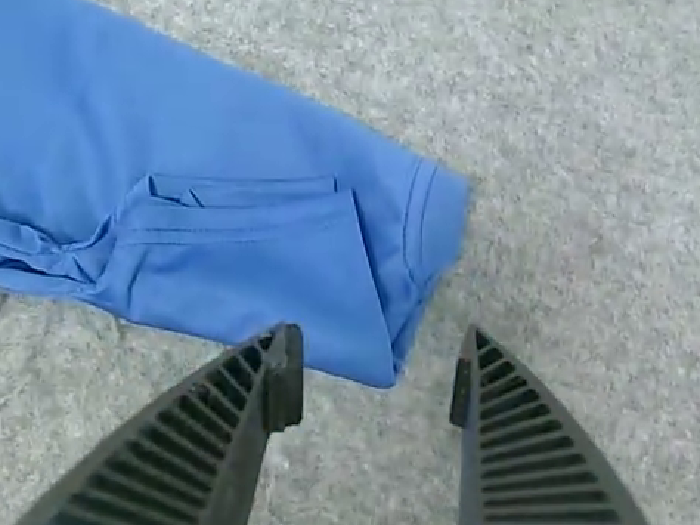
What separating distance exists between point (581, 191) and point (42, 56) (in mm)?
283

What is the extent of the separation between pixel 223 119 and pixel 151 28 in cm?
5.9

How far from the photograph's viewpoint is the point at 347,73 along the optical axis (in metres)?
0.348

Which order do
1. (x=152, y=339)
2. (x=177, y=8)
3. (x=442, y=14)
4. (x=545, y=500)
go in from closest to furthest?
(x=545, y=500) < (x=152, y=339) < (x=177, y=8) < (x=442, y=14)

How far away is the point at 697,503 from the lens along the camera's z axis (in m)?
0.340

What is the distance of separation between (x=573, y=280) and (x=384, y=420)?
0.127 metres

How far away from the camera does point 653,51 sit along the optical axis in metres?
0.405

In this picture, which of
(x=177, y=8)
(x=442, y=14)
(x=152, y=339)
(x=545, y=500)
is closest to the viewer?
(x=545, y=500)

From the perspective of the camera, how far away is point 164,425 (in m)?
0.102

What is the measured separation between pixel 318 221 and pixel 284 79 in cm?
8.6

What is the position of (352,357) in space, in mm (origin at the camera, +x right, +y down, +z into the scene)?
(1, 41, 288)

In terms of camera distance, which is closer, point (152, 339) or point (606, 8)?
point (152, 339)

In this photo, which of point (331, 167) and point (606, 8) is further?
point (606, 8)

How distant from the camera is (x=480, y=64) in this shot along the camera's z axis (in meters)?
0.370

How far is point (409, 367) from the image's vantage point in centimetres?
31.9

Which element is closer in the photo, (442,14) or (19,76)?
(19,76)

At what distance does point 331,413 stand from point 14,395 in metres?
0.133

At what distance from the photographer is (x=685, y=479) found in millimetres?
341

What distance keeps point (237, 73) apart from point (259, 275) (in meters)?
0.107

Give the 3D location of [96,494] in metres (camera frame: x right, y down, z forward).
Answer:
(-0.032, 0.029, 0.085)

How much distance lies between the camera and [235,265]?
0.949 ft

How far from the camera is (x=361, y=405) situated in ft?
1.013

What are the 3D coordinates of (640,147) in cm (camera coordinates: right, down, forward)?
(16.8, -6.7, 38.5)
